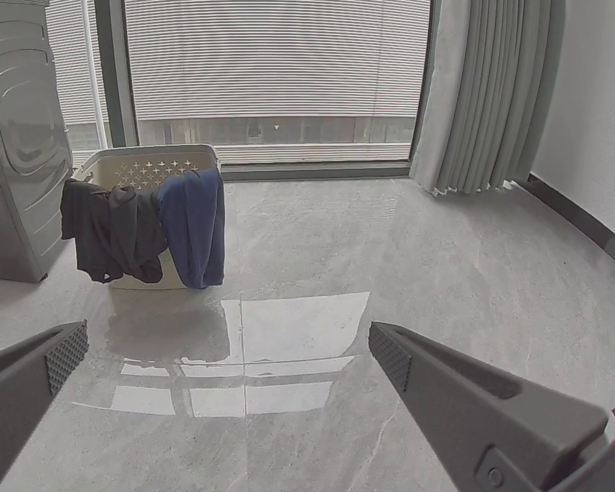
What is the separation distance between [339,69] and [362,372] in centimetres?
120.8

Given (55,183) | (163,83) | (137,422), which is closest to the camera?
(137,422)

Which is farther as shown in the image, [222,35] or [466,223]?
[466,223]

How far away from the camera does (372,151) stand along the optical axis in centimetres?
159.2

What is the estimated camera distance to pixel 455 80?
1.134m

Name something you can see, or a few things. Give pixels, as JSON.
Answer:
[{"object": "basket", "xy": [161, 171]}]

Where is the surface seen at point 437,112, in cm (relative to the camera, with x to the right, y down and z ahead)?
(58.9, -54.1, 125.4)

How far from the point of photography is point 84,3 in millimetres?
755

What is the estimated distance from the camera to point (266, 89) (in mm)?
1249

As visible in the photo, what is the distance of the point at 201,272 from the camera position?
0.691 metres

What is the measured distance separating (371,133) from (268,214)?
0.727 m

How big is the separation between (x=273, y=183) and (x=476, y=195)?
101.6cm

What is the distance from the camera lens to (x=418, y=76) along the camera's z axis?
55.09 inches

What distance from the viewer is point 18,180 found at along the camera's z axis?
563mm

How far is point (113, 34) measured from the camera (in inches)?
31.83

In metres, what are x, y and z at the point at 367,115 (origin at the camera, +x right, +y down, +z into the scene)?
(0.318, -0.622, 1.461)

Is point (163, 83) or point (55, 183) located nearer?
point (55, 183)

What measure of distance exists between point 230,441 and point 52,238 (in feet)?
2.569
